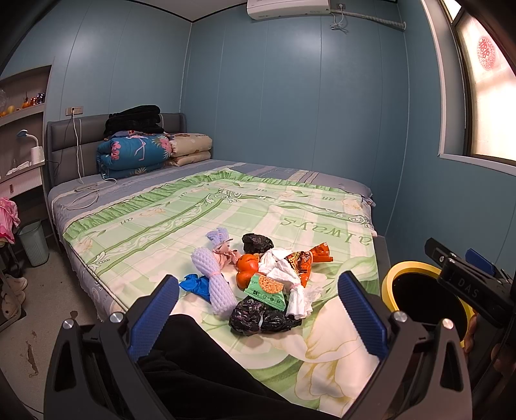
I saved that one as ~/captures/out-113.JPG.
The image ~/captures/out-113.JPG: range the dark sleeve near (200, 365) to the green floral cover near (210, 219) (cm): 55.6
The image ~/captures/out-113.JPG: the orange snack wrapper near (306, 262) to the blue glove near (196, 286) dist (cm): 25.2
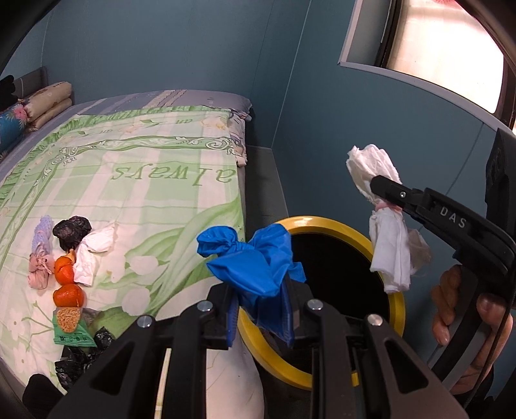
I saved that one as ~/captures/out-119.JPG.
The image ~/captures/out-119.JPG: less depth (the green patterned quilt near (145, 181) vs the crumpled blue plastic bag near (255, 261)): crumpled blue plastic bag
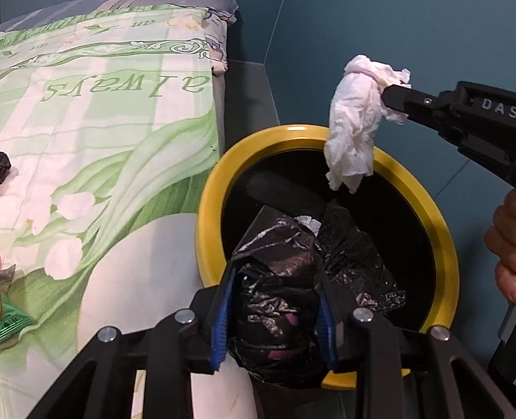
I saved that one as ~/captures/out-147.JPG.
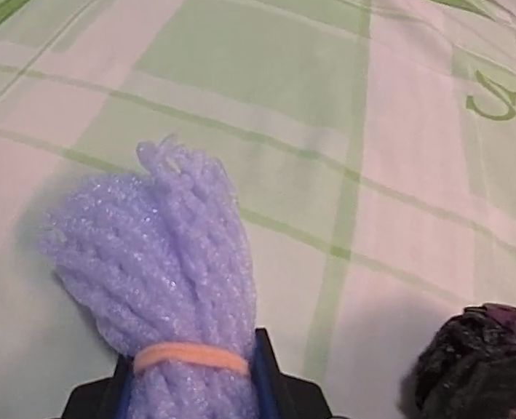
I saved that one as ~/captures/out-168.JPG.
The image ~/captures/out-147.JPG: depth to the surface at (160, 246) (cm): 24.5
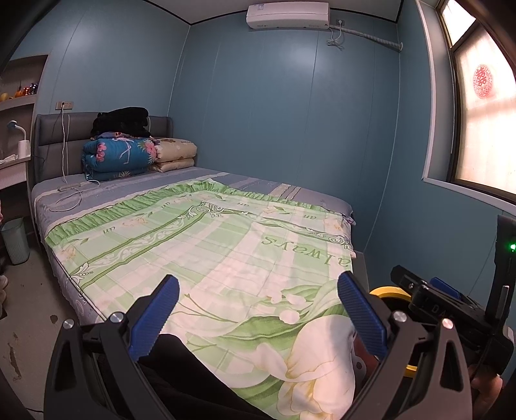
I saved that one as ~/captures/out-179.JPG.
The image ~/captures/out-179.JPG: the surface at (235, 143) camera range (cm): 204.7
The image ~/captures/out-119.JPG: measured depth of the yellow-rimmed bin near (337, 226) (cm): 33.4
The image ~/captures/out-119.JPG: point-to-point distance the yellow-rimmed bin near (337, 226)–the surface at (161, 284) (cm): 31.1
